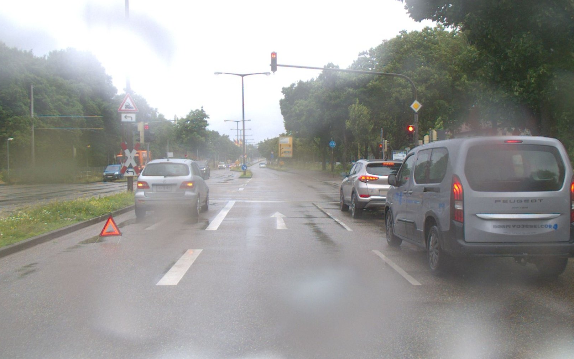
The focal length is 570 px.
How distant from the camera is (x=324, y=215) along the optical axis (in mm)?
17086

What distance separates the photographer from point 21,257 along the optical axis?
9533 millimetres

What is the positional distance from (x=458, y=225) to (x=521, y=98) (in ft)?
38.4

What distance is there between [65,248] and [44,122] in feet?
241

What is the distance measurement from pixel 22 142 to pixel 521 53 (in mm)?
63740

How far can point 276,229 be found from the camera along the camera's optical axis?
1293 cm

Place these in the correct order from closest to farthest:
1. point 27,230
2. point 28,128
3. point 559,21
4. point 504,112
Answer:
point 27,230, point 559,21, point 504,112, point 28,128

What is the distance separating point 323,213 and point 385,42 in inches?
1888

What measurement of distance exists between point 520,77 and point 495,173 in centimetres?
1189

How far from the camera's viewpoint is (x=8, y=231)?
1093cm

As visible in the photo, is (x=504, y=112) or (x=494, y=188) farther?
(x=504, y=112)

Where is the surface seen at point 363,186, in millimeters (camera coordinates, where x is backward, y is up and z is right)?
(-15798, -190, 2092)

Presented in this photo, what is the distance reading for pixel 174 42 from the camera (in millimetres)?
23931

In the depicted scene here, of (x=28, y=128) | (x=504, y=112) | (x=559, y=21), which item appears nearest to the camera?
(x=559, y=21)

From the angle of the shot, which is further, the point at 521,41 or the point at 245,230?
the point at 521,41

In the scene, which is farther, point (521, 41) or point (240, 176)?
point (240, 176)

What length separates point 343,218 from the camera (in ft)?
51.7

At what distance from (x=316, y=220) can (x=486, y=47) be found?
8.30 metres

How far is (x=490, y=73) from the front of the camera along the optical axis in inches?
713

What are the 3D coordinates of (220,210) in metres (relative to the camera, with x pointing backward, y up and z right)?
(-18.60, -0.94, -2.16)

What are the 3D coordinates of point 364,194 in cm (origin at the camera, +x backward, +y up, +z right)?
(-1590, -41, 215)

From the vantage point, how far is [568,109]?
56.3ft

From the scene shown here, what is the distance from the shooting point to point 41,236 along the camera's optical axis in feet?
36.5
